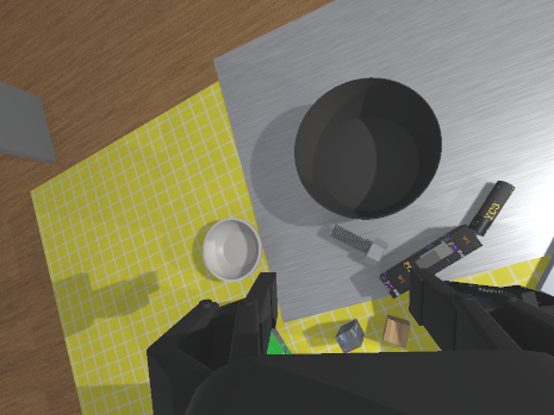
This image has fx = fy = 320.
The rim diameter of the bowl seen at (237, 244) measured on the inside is 3 inches.
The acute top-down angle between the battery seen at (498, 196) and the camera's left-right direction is 57 deg.
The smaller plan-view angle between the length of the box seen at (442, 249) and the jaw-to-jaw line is 31 deg.
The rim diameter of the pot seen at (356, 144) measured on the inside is 7 inches.
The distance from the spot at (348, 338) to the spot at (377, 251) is 4 inches.
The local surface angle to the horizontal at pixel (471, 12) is 0 deg.
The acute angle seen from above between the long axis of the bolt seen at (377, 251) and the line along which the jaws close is 29 deg.
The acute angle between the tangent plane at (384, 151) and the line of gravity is 90 deg.
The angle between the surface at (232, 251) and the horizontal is 0 deg.
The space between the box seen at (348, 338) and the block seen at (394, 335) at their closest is 1 inch.
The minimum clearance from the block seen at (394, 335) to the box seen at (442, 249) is 1 inch.
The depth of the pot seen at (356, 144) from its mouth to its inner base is 3 inches.
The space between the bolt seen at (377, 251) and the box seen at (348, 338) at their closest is 3 inches.
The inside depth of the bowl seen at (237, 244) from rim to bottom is 1 inch.
